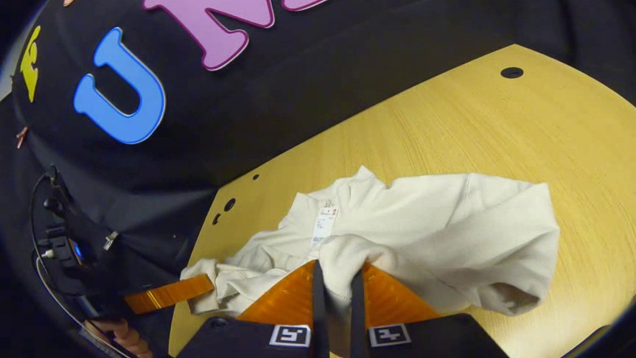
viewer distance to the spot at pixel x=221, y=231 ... 0.65 metres
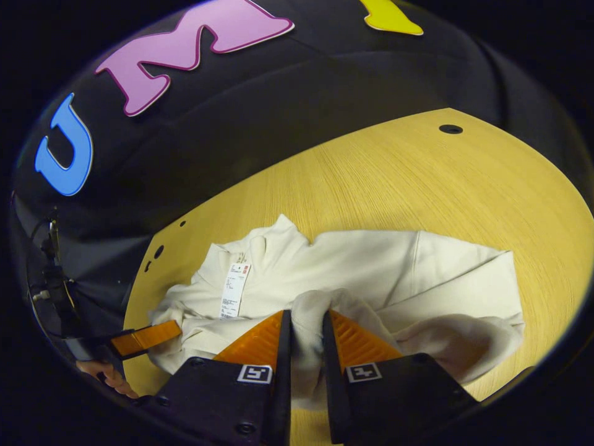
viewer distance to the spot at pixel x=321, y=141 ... 0.47 metres
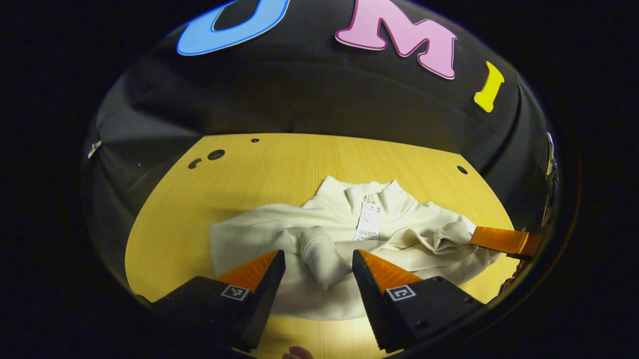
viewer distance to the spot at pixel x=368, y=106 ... 0.36 metres
